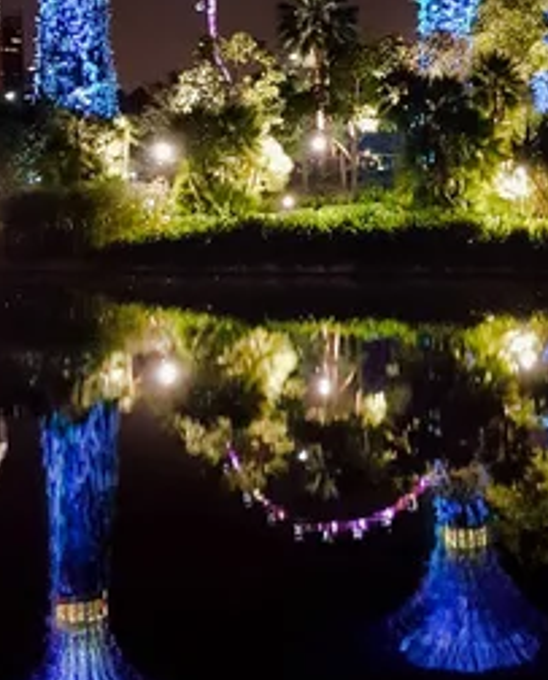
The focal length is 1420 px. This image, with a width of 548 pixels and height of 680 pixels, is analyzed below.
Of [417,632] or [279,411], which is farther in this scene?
[279,411]

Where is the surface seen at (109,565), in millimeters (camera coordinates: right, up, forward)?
(-874, -1196, 7796)

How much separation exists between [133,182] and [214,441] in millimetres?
29716

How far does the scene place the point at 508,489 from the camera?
9089 millimetres

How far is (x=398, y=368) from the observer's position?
608 inches

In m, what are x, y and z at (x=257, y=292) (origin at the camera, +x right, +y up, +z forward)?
(-0.31, 0.90, 26.99)

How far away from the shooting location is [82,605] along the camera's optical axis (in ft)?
23.3

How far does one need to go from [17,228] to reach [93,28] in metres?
13.1

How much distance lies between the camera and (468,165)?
3025 centimetres

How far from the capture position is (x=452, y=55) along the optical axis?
3719 centimetres

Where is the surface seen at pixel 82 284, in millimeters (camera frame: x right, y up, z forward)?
(-4013, 1175, 30109)

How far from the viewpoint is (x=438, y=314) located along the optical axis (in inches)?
850

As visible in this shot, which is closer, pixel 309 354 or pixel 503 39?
pixel 309 354

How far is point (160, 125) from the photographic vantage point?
40.5 m

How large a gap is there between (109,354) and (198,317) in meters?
5.25

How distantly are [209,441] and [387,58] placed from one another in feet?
99.5

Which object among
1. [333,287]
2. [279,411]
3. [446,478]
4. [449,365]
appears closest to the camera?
[446,478]

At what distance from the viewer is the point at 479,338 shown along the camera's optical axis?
17997 mm

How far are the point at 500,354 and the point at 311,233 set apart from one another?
45.6 ft

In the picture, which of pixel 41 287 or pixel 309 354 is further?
pixel 41 287

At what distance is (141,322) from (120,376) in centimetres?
663

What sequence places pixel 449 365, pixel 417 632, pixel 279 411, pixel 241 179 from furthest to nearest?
pixel 241 179 > pixel 449 365 > pixel 279 411 > pixel 417 632

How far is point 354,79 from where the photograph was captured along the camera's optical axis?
41.4m
